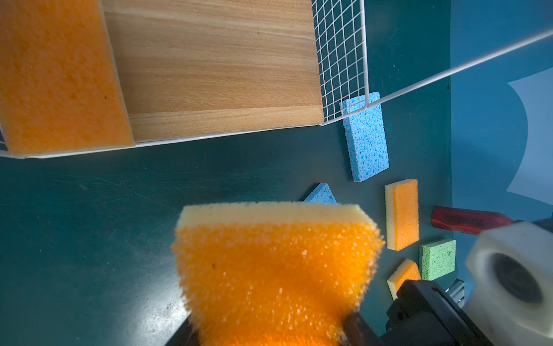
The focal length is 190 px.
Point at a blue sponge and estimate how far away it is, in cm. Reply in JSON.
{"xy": [363, 125], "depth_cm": 29.7}
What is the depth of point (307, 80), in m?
0.24
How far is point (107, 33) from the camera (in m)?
0.16
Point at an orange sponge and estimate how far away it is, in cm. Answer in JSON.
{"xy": [62, 105], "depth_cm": 13.5}
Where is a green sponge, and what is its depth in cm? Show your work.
Location: (436, 262)
Endpoints: (437, 241), (437, 277)
Span in the image = 277 - 241 = 36 px
Physical span ~ 7.6 cm
Distance from the camera = focal length * physical span / span in the image = 190 * 7.6 / 36 = 40.1 cm
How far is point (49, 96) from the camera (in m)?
0.13
